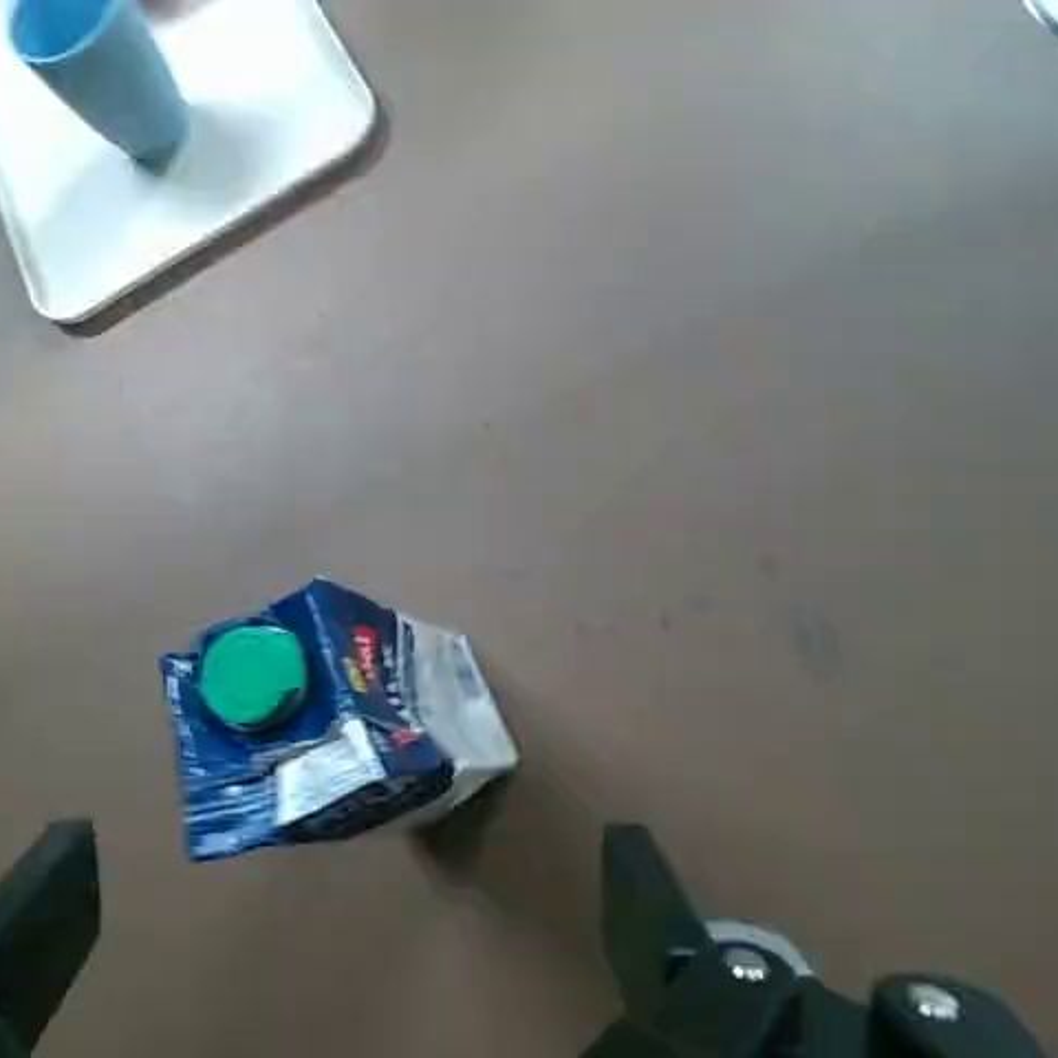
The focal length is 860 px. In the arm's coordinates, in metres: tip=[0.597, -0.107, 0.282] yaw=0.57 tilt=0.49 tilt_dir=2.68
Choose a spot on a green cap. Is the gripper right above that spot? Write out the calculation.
Green cap: at (245, 675)
Spot straight below the gripper: (543, 805)
Error right in the image ≈ -0.069 m
Error up in the image ≈ 0.043 m
Image right, in the arm's axes = (cos(yaw), sin(yaw)) = (cos(0.57), sin(0.57)) = (0.842, 0.540)
Image up, in the arm's axes = (-sin(yaw), cos(yaw)) = (-0.540, 0.842)
Move = error right * image right + error up * image up = -0.069 * (0.842, 0.540) + 0.043 * (-0.540, 0.842) = (-0.081, -0.001) m
Goal = tip + move = (0.597, -0.107) + (-0.081, -0.001) = (0.516, -0.108) m
Length of the move = sqrt((-0.081)^2 + (-0.001)^2) = 0.081 m
Lined up (within 0.02 m)? 0.081 >= 0.02, so no
